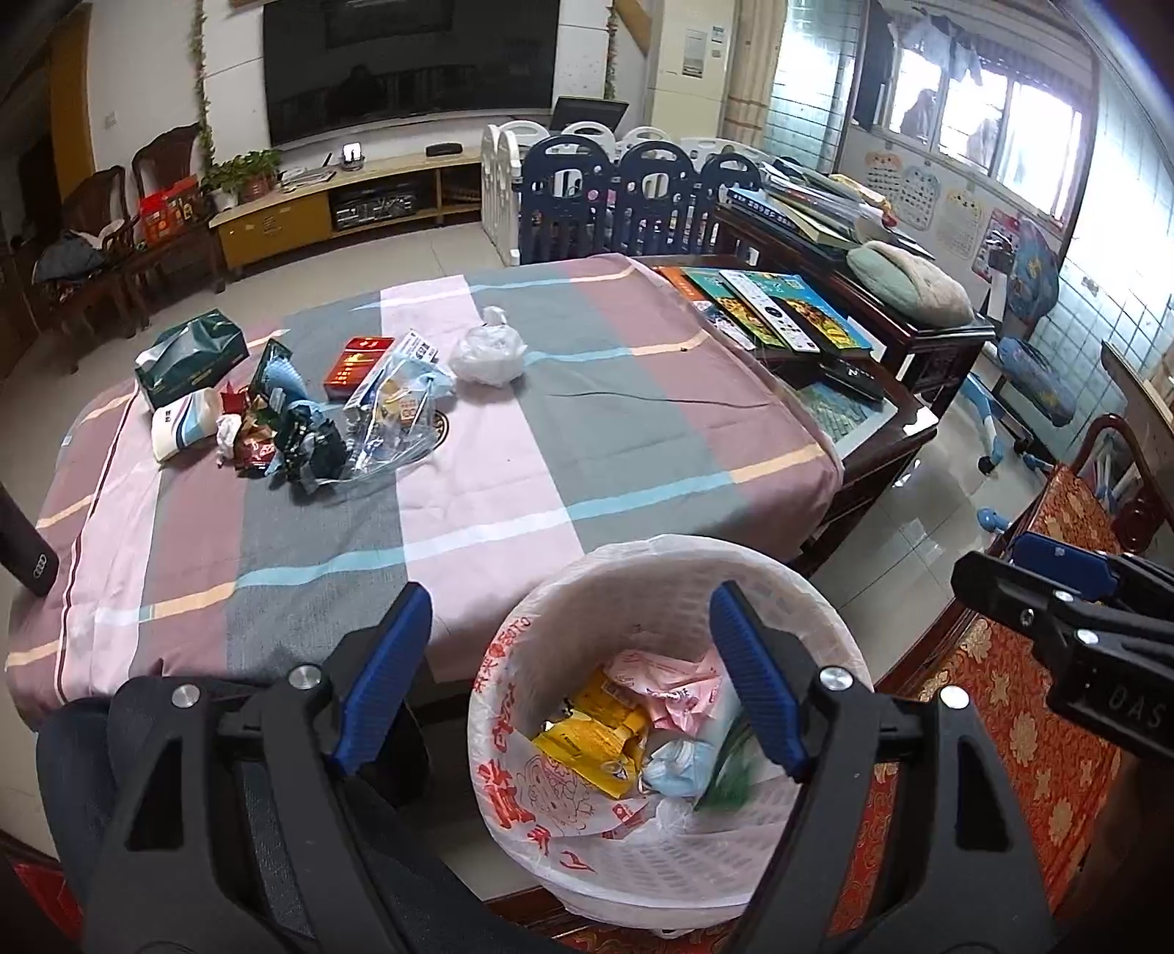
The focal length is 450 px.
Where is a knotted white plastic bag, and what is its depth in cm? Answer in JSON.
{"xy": [487, 352], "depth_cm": 41.8}
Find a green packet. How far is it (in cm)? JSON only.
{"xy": [191, 357], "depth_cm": 39.9}
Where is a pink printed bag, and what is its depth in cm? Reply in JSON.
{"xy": [664, 686], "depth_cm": 37.1}
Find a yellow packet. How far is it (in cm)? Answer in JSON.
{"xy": [587, 744], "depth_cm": 32.7}
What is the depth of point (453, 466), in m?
0.38
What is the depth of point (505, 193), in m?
1.53
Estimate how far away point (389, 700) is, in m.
0.09
